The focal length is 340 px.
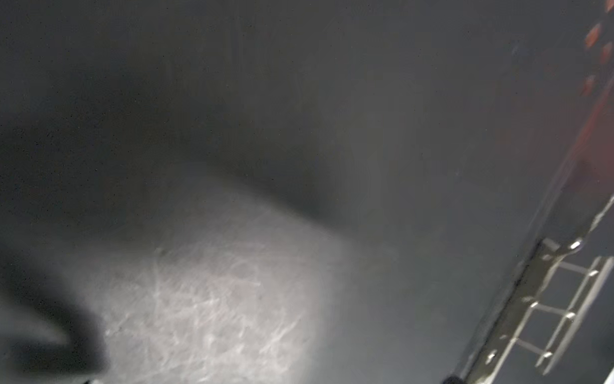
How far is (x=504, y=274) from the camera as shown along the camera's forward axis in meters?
0.190

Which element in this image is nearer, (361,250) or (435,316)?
(361,250)

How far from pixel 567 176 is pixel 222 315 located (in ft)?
0.614

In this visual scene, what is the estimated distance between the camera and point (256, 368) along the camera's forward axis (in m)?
0.126

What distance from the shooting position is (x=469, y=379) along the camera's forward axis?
0.681ft

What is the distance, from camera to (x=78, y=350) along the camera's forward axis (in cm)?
9.1

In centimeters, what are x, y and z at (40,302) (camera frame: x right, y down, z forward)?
(-7.2, 2.8, 8.3)

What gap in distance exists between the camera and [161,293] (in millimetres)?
99

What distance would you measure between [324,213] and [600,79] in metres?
0.162

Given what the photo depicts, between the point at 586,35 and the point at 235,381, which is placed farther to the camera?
the point at 586,35

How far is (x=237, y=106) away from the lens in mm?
95

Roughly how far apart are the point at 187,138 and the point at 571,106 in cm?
17.9

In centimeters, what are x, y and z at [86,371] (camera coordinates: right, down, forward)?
(-6.7, 5.1, 9.4)

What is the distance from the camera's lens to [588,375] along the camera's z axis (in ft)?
1.031

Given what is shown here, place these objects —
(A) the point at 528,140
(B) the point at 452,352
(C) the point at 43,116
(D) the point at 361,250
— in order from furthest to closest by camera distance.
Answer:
(B) the point at 452,352, (A) the point at 528,140, (D) the point at 361,250, (C) the point at 43,116

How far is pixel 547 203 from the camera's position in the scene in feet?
0.621

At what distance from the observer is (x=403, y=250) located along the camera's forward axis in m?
0.144

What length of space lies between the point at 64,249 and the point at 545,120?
194 mm

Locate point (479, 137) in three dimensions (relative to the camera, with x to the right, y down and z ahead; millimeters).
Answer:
(69, -20, 146)

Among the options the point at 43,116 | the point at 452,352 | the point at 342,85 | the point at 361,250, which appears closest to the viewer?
the point at 43,116

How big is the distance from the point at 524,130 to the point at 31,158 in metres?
0.182

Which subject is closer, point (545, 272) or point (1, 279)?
point (1, 279)
